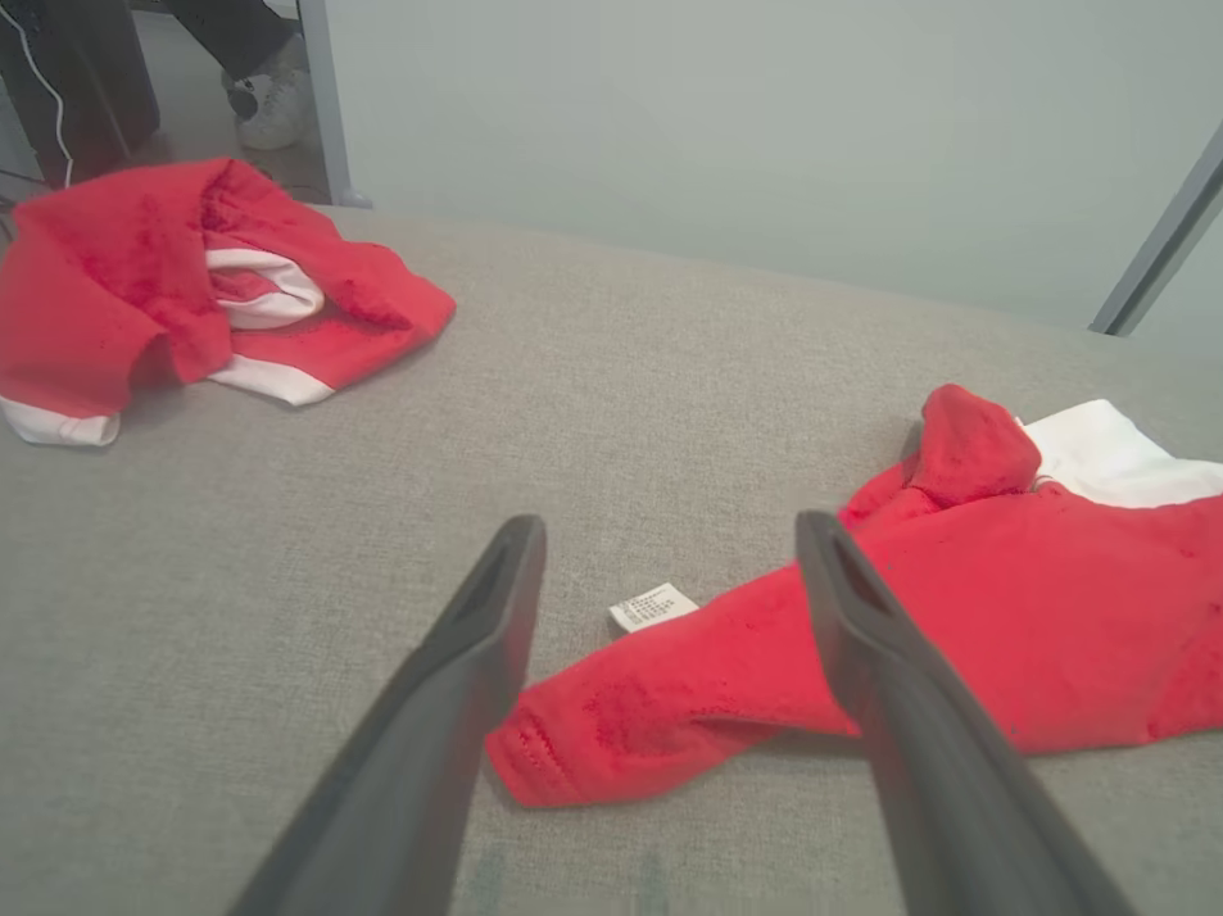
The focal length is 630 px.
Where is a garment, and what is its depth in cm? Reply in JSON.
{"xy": [184, 279], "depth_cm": 27.8}
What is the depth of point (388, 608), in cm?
22.3
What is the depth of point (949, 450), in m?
0.262
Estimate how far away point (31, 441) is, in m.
0.249
